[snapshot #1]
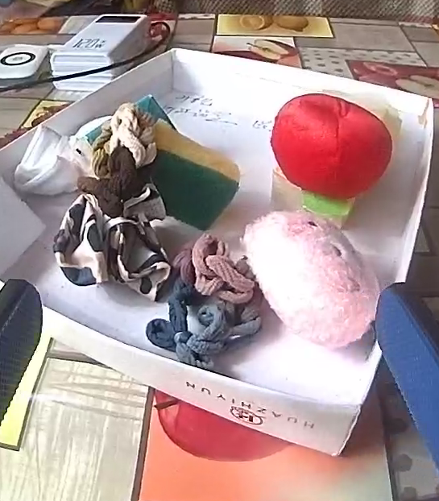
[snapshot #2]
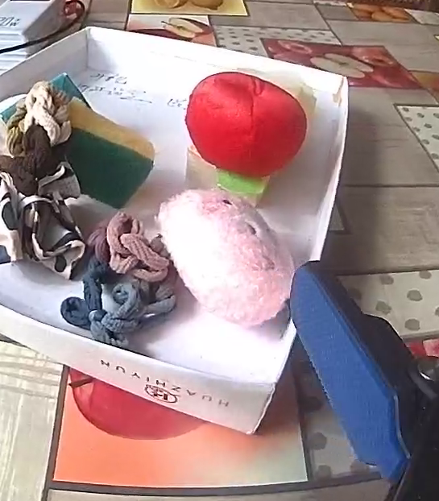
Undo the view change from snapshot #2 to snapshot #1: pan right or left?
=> right
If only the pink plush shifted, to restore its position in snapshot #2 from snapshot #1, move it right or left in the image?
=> left
